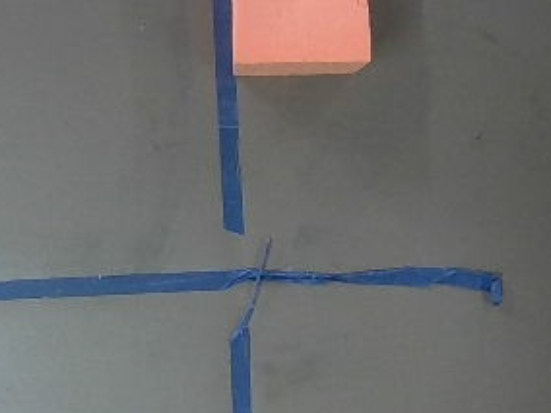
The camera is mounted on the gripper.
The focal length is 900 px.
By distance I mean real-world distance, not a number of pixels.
What distance is there between the spot at pixel (x=80, y=28) and the spot at pixel (x=524, y=161)?
approximately 23.2 centimetres
Give me the range from the camera to the spot at pixel (x=179, y=373).
approximately 46.3 centimetres
More than 100 centimetres between the camera and the spot at pixel (x=524, y=161)? Write 1 for yes and 0 for no.
0
Distance from the spot at pixel (x=179, y=373) to the spot at pixel (x=204, y=359)?
approximately 1.5 centimetres
